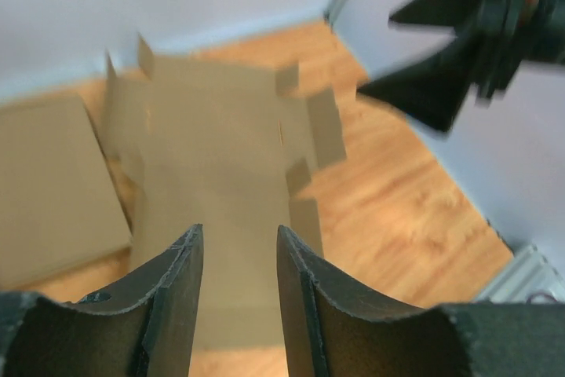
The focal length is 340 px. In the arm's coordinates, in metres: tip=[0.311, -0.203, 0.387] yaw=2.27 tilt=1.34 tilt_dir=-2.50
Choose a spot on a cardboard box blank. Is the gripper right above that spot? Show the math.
Cardboard box blank: pixel (45, 223)
Going straight down, the gripper lands at: (173, 316)
Gap right in the image ≈ -0.180 m
Gap up in the image ≈ 0.103 m
Image right, in the arm's axes = (cos(yaw), sin(yaw)) = (cos(2.27), sin(2.27)) = (-0.644, 0.765)
Image up, in the arm's axes = (-sin(yaw), cos(yaw)) = (-0.765, -0.644)
Move = gap right × image right + gap up × image up = -0.180 × (-0.644, 0.765) + 0.103 × (-0.765, -0.644) = (0.037, -0.204) m
Target = tip + move = (0.311, -0.203) + (0.037, -0.204) = (0.348, -0.407) m
Distance to move = √(0.037² + (-0.204)²) = 0.207 m
Lined up (within 0.02 m)? 0.207 ≥ 0.02, so no
